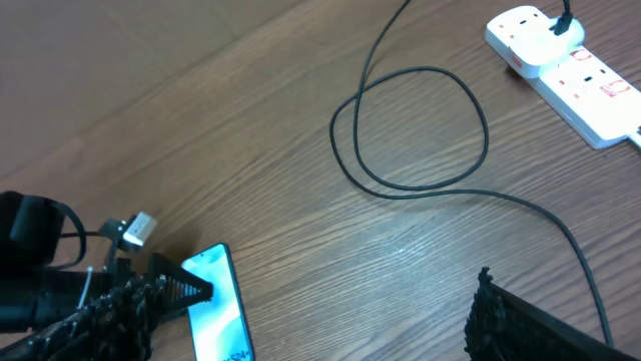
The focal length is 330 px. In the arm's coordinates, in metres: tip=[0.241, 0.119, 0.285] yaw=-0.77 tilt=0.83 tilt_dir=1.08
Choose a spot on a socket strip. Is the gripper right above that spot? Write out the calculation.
Socket strip: at (593, 98)
Spot straight below the gripper: (396, 302)
Error right in the image ≈ 0.226 m
Error up in the image ≈ 0.208 m
Image right, in the arm's axes = (cos(yaw), sin(yaw)) = (cos(-0.77), sin(-0.77)) = (0.718, -0.696)
Image up, in the arm's axes = (-sin(yaw), cos(yaw)) = (0.696, 0.718)
Move = error right × image right + error up × image up = 0.226 × (0.718, -0.696) + 0.208 × (0.696, 0.718) = (0.307, -0.008) m
Goal = tip + move = (0.241, 0.119) + (0.307, -0.008) = (0.548, 0.111) m
Distance to move = √(0.307² + (-0.008)²) = 0.307 m
Lined up (within 0.02 m)? 0.307 ≥ 0.02, so no
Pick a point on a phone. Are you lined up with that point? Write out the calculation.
Phone: at (221, 337)
Spot straight below the gripper: (396, 302)
Error right in the image ≈ -0.215 m
Error up in the image ≈ -0.043 m
Image right, in the arm's axes = (cos(yaw), sin(yaw)) = (cos(-0.77), sin(-0.77)) = (0.718, -0.696)
Image up, in the arm's axes = (-sin(yaw), cos(yaw)) = (0.696, 0.718)
Move = error right × image right + error up × image up = -0.215 × (0.718, -0.696) + (-0.043) × (0.696, 0.718) = (-0.184, 0.119) m
Goal = tip + move = (0.241, 0.119) + (-0.184, 0.119) = (0.057, 0.238) m
Distance to move = √((-0.184)² + 0.119²) = 0.219 m
Lined up (within 0.02 m)? 0.219 ≥ 0.02, so no
